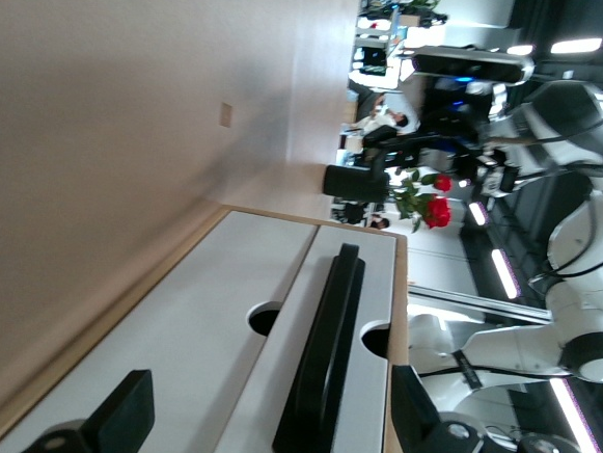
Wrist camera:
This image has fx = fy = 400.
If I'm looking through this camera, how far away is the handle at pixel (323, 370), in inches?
9 in
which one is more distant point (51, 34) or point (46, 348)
point (46, 348)
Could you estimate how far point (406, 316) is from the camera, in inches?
12 in
